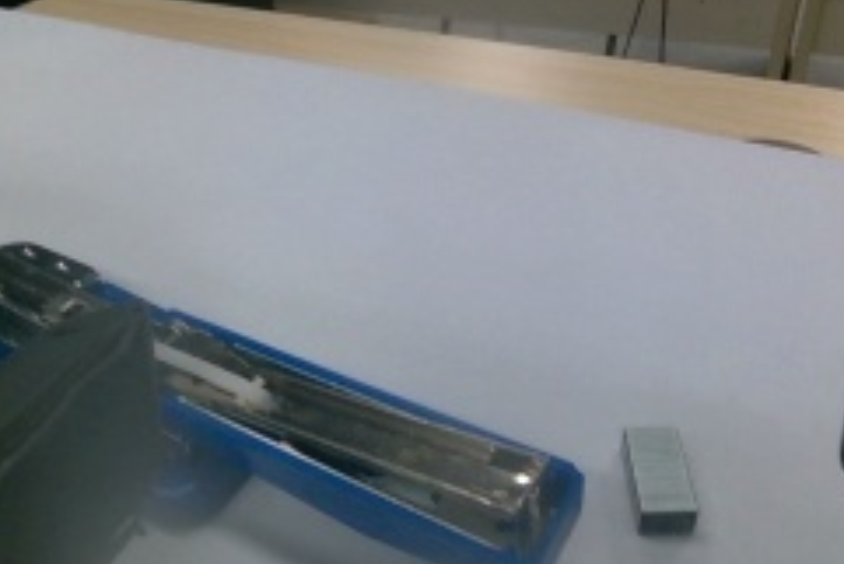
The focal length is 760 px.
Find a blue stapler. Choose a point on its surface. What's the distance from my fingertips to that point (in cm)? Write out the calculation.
Where the fingertips would meet: pixel (489, 327), depth: about 11.2 cm
Blue stapler: pixel (443, 488), depth: about 13.9 cm
Ahead = object depth - fingertip depth = 13.9 - 11.2 = 2.7 cm
Right of the fingertips: about -0.6 cm
Down from the fingertips: about 3.1 cm
Distance = sqrt(ahead^2 + right^2 + down^2) = sqrt(2.7^2 + (-0.6)^2 + 3.1^2) = 4.2 cm
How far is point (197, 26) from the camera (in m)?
0.51
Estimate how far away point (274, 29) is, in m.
0.48
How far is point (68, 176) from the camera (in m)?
0.32
